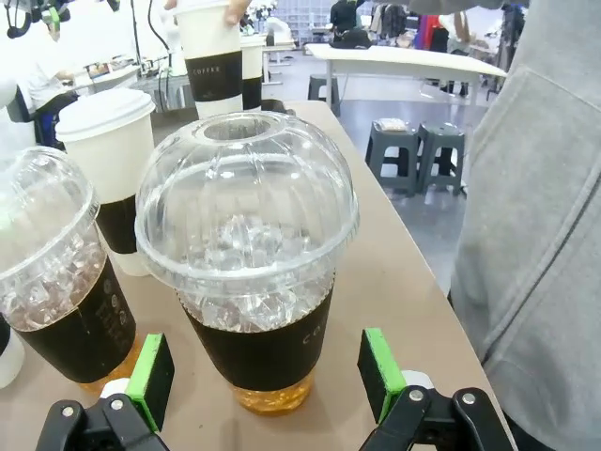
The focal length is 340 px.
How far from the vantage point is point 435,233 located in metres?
1.787

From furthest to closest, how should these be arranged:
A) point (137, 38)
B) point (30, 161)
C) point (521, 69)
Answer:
point (137, 38)
point (521, 69)
point (30, 161)

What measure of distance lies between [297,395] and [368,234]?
8.07 inches

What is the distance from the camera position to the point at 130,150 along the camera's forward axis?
0.784 feet

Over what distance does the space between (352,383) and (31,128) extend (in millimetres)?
3713

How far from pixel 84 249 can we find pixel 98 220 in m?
0.153

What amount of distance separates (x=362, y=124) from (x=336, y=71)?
5.070 ft

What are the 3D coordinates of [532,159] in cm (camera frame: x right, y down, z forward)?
(17.6, -5.6, 21.1)

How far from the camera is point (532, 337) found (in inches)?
8.64

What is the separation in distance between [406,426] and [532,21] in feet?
1.011

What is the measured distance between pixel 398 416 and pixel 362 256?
25.5cm

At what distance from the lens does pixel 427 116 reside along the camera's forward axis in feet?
11.393

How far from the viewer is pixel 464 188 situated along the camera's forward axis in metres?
2.113

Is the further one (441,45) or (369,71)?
(441,45)

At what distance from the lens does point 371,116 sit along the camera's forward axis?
338.7cm

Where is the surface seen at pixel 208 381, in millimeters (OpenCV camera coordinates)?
(-66, 106, 223)

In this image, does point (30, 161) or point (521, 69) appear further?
point (521, 69)

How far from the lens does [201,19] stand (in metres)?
0.327

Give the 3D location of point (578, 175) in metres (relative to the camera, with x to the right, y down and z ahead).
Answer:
(0.185, -0.039, 0.170)

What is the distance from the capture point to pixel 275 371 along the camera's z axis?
0.157 m

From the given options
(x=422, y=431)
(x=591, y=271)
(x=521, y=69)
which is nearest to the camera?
(x=422, y=431)

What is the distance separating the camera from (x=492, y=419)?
7.1cm

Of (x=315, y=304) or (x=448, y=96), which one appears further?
(x=448, y=96)
